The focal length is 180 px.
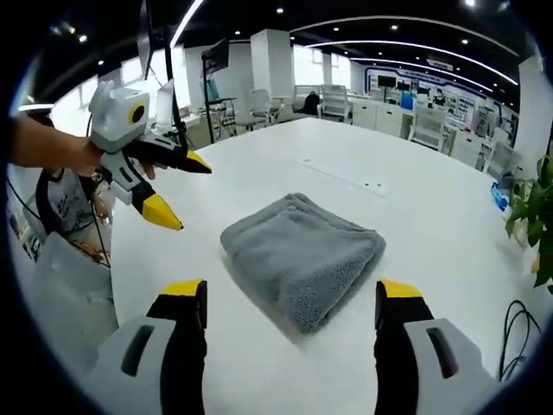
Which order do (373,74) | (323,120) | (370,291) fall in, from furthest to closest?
1. (373,74)
2. (323,120)
3. (370,291)

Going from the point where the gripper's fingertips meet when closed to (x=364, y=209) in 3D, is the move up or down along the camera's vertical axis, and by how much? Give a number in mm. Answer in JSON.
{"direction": "up", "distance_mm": 42}

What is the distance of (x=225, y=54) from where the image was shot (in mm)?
1304

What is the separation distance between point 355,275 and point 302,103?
124.37 inches

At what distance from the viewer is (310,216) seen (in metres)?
0.295

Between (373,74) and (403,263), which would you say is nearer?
(403,263)

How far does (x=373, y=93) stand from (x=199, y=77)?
532.8 centimetres

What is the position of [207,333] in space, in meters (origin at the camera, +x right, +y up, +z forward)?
(-0.097, -0.164, 0.171)

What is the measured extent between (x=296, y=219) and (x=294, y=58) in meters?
5.954

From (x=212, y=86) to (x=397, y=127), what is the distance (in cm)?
240.1

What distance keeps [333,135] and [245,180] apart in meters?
0.504

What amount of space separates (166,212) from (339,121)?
9.977 feet

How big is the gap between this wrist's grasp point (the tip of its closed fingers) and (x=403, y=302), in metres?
0.079

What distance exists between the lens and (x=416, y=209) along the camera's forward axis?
0.332 metres

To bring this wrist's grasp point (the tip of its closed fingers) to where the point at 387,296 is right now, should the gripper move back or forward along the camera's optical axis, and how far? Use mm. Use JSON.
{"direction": "back", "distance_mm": 56}

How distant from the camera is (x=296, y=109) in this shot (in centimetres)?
284.5

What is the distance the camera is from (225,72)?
12.076 feet

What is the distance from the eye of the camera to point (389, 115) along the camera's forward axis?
2.075 m

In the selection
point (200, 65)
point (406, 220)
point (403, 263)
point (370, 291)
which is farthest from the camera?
point (200, 65)

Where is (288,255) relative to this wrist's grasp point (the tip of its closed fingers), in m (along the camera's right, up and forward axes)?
(-0.008, -0.010, 0.092)

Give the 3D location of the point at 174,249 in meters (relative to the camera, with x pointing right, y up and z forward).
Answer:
(-0.206, -0.086, 0.286)

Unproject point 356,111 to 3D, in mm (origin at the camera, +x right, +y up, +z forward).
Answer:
(1117, 1438, 2452)

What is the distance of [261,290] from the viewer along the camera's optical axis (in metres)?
0.198

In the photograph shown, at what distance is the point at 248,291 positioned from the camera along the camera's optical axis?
0.224 metres

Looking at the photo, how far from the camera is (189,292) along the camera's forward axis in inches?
3.14

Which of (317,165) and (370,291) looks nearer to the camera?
(370,291)
